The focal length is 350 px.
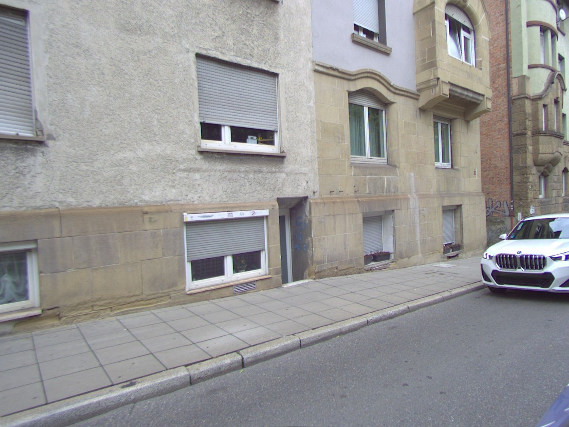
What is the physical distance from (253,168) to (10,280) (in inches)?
163

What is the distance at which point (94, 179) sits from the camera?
5370mm

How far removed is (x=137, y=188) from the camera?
5738 millimetres

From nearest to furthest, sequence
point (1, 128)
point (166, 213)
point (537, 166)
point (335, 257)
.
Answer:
1. point (1, 128)
2. point (166, 213)
3. point (335, 257)
4. point (537, 166)

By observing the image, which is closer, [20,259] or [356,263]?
[20,259]

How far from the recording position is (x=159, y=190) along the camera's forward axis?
19.6 feet

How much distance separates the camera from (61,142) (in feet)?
16.8

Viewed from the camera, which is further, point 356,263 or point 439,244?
point 439,244

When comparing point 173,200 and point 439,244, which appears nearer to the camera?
point 173,200

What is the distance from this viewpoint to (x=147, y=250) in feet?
18.9

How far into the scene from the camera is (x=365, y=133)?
9644mm

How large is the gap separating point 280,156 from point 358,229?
2.85 metres

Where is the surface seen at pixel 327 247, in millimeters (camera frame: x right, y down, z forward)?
(1013, 765, 8207)

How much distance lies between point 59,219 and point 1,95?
1714 millimetres

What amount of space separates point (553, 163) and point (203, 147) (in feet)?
64.4

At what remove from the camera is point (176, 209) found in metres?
6.03

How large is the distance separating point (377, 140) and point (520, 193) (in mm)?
10008

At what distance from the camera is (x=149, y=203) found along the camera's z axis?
5866mm

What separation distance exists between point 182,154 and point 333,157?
12.3 feet

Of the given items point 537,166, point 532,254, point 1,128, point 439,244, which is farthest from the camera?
point 537,166

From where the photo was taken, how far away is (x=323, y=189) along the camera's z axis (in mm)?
8279

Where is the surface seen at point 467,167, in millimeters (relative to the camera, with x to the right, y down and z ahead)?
(6727, -1628, 12727)

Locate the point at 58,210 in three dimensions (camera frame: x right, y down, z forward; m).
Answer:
(-3.16, -0.05, 5.07)
